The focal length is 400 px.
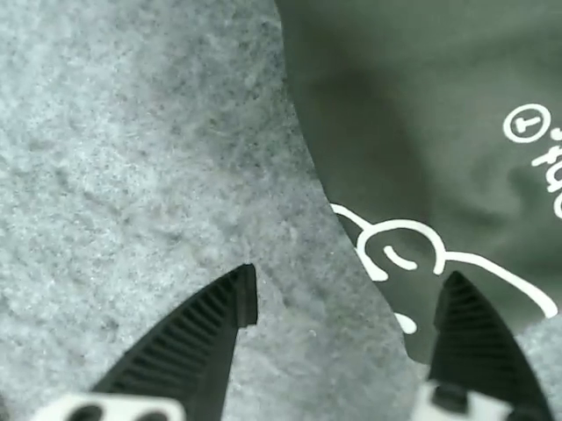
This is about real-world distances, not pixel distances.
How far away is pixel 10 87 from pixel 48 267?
0.073m

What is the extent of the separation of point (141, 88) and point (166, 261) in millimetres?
70

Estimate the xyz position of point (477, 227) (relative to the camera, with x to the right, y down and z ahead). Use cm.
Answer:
(7.5, 0.6, 15.2)

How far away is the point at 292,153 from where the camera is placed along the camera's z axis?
149 mm

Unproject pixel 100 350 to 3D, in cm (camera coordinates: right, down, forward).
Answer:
(-8.2, 6.4, 18.3)

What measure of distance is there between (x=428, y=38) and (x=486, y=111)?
33 mm

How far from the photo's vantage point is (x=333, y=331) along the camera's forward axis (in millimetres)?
178

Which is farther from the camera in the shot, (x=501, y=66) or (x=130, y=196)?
(x=130, y=196)

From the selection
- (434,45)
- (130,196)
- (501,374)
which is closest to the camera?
(501,374)

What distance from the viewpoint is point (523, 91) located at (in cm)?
13.6

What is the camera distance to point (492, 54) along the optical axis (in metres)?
0.132

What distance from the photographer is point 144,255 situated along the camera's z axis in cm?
16.6

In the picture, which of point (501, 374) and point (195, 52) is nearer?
point (501, 374)

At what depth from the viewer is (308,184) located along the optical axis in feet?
0.503

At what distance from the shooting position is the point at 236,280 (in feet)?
0.383

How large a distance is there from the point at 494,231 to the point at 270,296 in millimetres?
93

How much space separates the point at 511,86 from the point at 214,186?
0.364 feet

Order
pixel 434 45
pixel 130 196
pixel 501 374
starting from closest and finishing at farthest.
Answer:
pixel 501 374, pixel 434 45, pixel 130 196

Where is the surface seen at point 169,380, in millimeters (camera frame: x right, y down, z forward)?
(-23, 36, 84)

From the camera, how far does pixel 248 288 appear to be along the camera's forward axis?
119 mm

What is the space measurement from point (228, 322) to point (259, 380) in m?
0.096

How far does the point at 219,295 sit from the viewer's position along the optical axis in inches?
4.35
